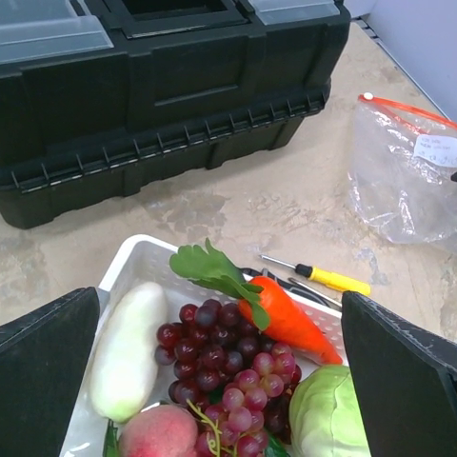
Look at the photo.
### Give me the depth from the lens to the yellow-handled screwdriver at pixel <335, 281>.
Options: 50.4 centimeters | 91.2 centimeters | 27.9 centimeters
50.4 centimeters

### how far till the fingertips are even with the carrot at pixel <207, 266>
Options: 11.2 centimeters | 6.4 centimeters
11.2 centimeters

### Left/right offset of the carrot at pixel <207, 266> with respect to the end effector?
1.7 centimeters left

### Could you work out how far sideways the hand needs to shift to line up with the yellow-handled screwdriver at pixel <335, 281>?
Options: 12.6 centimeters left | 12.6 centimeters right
12.6 centimeters right

